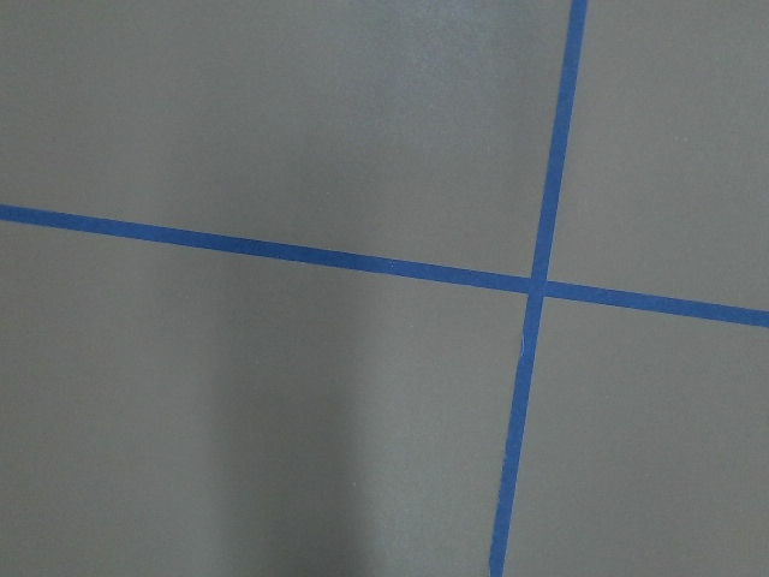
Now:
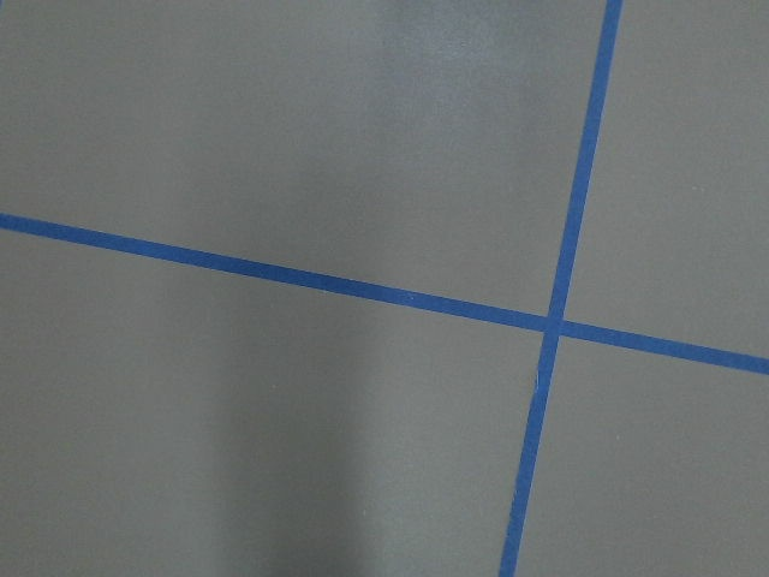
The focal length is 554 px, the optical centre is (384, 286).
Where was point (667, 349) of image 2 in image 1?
[654, 305]
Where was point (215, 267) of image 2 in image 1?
[192, 244]
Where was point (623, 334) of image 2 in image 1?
[608, 292]
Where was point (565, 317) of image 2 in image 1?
[548, 278]
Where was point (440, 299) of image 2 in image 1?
[421, 266]
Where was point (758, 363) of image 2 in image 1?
[747, 315]
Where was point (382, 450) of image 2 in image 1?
[370, 420]
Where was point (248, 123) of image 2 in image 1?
[216, 94]
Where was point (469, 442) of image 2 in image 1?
[457, 408]
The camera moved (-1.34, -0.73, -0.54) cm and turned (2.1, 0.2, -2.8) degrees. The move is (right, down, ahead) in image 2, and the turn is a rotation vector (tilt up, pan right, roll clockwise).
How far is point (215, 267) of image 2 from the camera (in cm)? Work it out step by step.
Same point in image 1: (192, 244)
Lens distortion: small
Corrected for the turn = (192, 244) rotated by (-2.1, -0.2, 2.8) degrees = (192, 255)
Parallax in x = 192 - 215 = -23 px
Pixels from centre = 192 - 384 = -192 px
Depth = (focal length · move right - pixels from centre · move ahead) / parallax = (554 · (-1.34) - (-192) · (-0.54)) / (-23) = (-742.36 - 103.68) / (-23) = -846.04 / (-23) = 36.8 cm
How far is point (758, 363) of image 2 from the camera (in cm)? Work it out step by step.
Same point in image 1: (747, 315)
Lens distortion: small
Corrected for the turn = (747, 315) rotated by (-2.1, -0.2, 2.8) degrees = (743, 353)
Parallax in x = 743 - 758 = -15 px
Pixels from centre = 743 - 384 = 359 px
Depth = (focal length · move right - pixels from centre · move ahead) / parallax = (554 · (-1.34) - 359 · (-0.54)) / (-15) = (-742.36 - (-193.86)) / (-15) = -548.5 / (-15) = 36.6 cm
